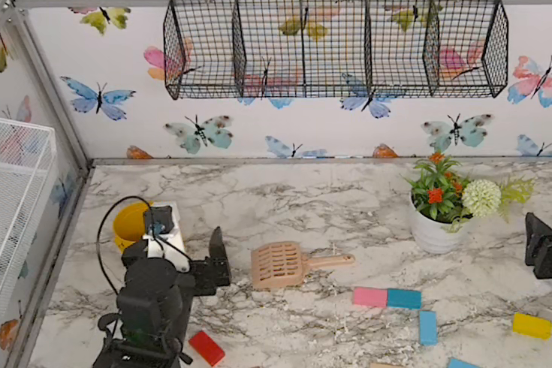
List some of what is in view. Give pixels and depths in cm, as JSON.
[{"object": "artificial green flower plant", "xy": [440, 197], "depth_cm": 96.7}]
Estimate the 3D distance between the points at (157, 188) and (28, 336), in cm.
37.1
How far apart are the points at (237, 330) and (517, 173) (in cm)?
67.7
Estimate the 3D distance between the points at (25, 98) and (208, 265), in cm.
60.1
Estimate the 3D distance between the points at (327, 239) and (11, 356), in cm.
60.4
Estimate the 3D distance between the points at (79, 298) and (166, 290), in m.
0.48
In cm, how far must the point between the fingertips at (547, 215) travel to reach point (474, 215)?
15.2
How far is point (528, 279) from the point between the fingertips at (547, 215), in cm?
25.0
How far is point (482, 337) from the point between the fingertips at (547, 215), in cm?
25.9
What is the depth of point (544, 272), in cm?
77.0
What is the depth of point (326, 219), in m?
1.14
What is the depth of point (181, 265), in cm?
72.7
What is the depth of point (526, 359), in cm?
95.5
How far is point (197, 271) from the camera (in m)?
0.74
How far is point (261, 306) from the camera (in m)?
1.01
